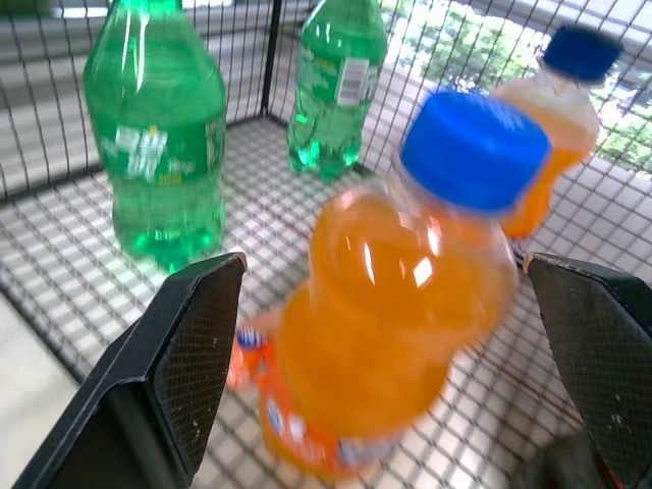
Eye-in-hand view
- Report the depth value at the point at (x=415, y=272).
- 89 mm
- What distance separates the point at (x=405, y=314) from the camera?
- 91 mm
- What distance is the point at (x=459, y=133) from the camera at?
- 77 mm
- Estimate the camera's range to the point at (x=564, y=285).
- 86 mm
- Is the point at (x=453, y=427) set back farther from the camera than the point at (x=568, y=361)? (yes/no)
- yes
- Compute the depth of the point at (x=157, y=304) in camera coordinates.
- 70 mm
